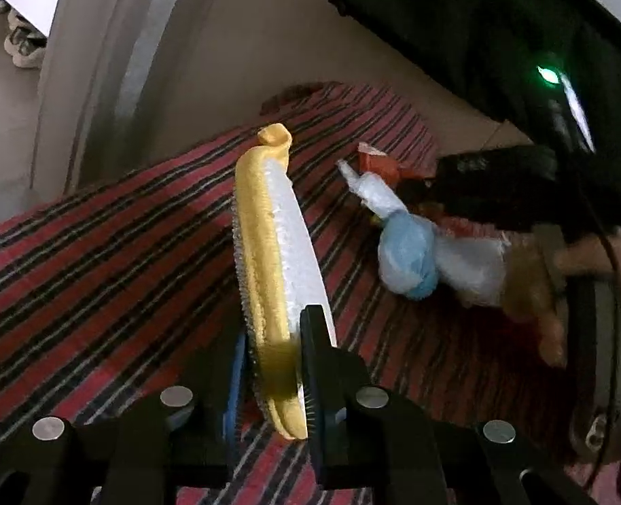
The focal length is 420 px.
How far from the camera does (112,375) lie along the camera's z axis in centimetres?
13.6

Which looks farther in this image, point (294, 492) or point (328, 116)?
point (328, 116)

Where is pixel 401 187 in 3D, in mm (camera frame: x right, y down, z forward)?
(70, -49, 315)

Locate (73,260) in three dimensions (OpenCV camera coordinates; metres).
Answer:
(-0.099, 0.006, 0.156)

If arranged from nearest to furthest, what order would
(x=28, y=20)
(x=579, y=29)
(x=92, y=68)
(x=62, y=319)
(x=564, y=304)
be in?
(x=62, y=319) → (x=564, y=304) → (x=579, y=29) → (x=92, y=68) → (x=28, y=20)

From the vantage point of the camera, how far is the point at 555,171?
0.195 metres

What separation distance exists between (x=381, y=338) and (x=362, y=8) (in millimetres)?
361

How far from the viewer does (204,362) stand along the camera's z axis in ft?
0.305

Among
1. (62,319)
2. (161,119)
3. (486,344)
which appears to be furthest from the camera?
(161,119)

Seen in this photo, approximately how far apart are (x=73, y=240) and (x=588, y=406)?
26.9 cm

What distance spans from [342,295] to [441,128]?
0.341 meters

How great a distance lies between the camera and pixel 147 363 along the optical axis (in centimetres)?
14.7

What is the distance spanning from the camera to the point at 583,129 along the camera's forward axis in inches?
7.65

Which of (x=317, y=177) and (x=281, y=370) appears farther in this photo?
(x=317, y=177)

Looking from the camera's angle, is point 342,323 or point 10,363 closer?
point 10,363

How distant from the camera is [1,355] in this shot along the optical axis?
114 millimetres

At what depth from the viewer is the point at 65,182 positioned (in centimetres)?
66.3

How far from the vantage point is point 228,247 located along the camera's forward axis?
212 millimetres

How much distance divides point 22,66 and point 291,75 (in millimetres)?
1010

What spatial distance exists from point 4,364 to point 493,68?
492mm

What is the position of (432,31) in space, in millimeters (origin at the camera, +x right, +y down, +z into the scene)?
(140, -239, 403)

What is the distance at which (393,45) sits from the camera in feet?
1.447

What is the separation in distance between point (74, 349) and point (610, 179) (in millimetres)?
253
